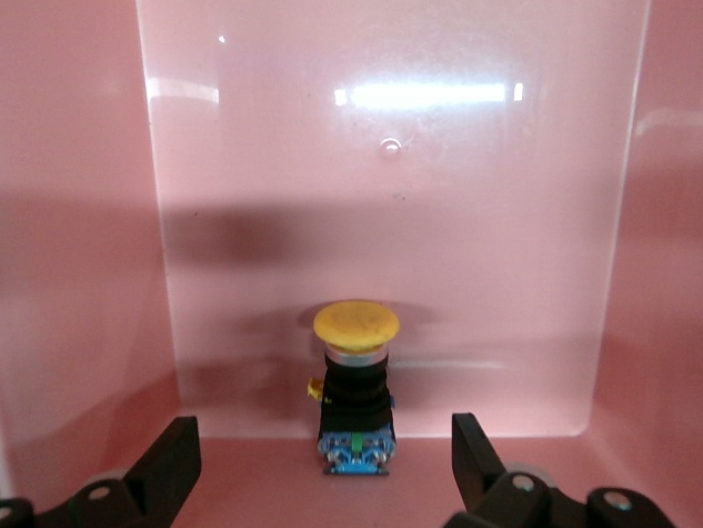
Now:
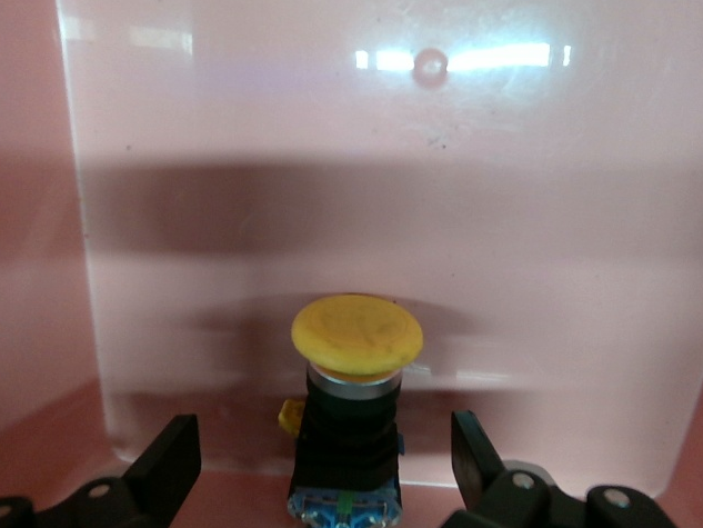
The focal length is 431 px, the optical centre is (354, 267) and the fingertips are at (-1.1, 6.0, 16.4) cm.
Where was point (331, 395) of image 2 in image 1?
[341, 365]
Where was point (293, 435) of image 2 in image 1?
[318, 399]
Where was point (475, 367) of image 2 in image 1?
[440, 345]
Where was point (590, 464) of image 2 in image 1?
[529, 411]
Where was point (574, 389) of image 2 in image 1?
[511, 356]
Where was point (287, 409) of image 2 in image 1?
[313, 382]
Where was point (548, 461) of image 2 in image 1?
[499, 410]
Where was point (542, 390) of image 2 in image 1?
[489, 360]
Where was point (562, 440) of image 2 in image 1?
[507, 394]
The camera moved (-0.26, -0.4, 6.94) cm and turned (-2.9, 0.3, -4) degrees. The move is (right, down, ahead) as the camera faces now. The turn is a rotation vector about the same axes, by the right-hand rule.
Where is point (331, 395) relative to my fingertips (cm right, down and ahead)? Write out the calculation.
Same point in image 1: (341, 365)
Lens distortion: small
Corrected for the turn = (341, 365) rotated by (2.9, -0.3, 4) degrees = (333, 341)
Shift in y = 341 - 395 = -54 px
Pixels from centre = 341 - 267 = 74 px
Depth = (focal length * move down - pixels from centre * move ahead) / shift = (431 * (-0.4) - 74 * 6.94) / (-54) = (-172.4 - 513.56) / (-54) = -685.96 / (-54) = 12.7 cm
Right of the camera = (x - centre x) * depth / focal length = (331 - 354) * 12.7 / 431 = -0.7 cm
Down from the camera = (y - centre y) * depth / focal length = (395 - 267) * 12.7 / 431 = 3.8 cm
From the fingertips = (right, down, depth) - fingertips = (-0.7, 3.8, 12.7) - (-1.1, 6.0, 16.4) = (0.4, -2.2, -3.7) cm
Between the fingers? no
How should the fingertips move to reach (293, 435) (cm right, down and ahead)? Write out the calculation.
Same point in image 1: (318, 399)
Lens distortion: small
Corrected for the turn = (318, 399) rotated by (2.9, -0.3, 4) degrees = (308, 373)
Shift in y = 373 - 435 = -62 px
Pixels from centre = 373 - 267 = 106 px
Depth = (focal length * move down - pixels from centre * move ahead) / shift = (431 * (-0.4) - 106 * 6.94) / (-62) = (-172.4 - 735.64) / (-62) = -908.04 / (-62) = 14.6 cm
Right of the camera = (x - centre x) * depth / focal length = (293 - 354) * 14.6 / 431 = -2.1 cm
Down from the camera = (y - centre y) * depth / focal length = (435 - 267) * 14.6 / 431 = 5.7 cm
From the fingertips = (right, down, depth) - fingertips = (-2.1, 5.7, 14.6) - (-1.1, 6.0, 16.4) = (-1.0, -0.3, -1.8) cm
Between the fingers? yes
